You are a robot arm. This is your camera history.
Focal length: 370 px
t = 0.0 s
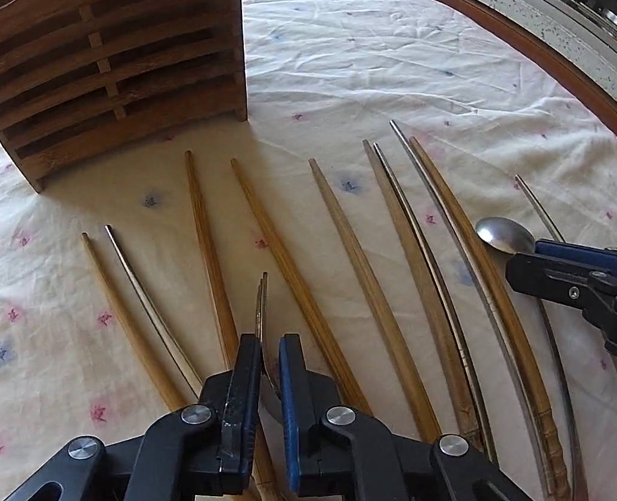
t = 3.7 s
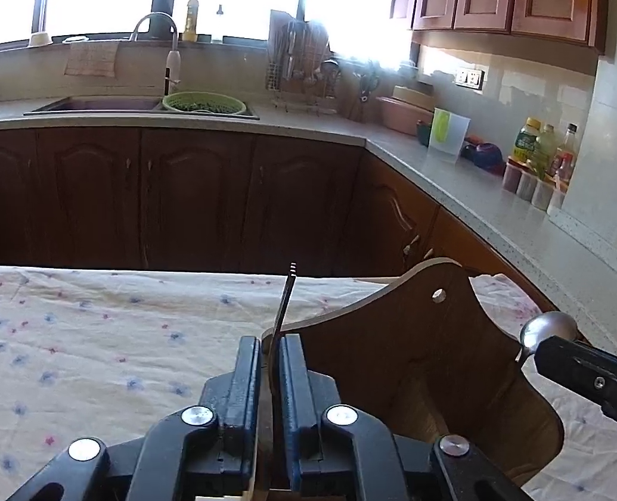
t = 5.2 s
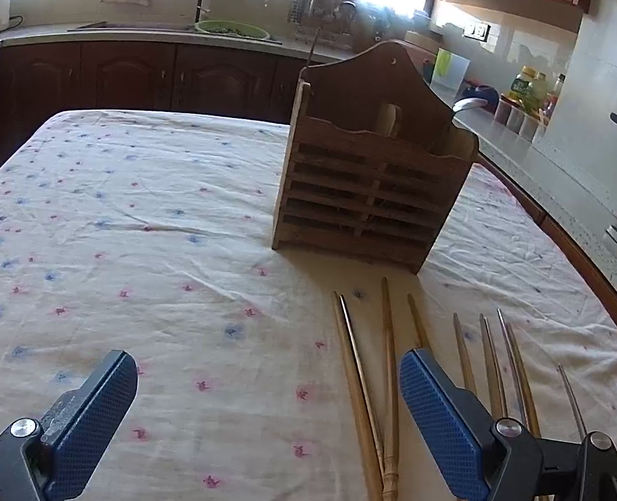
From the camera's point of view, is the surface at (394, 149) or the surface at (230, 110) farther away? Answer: surface at (230, 110)
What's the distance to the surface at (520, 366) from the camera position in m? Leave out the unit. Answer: 0.267
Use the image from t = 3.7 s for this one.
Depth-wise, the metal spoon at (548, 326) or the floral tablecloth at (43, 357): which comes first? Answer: metal spoon
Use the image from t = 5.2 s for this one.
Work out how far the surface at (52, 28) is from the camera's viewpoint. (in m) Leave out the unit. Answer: 1.021
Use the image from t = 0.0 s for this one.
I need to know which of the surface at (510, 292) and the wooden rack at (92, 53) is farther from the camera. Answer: surface at (510, 292)
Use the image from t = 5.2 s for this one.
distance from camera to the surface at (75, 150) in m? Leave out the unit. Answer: 0.364
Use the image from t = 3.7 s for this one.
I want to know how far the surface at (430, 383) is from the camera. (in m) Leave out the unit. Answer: 0.168
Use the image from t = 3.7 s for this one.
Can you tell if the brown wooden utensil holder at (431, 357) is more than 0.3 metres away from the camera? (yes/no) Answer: No.
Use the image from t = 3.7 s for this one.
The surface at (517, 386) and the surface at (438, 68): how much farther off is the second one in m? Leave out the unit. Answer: 1.431
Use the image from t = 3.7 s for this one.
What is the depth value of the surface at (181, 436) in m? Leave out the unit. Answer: 0.069
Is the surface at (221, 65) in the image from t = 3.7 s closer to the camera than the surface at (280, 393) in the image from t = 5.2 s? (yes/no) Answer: No.
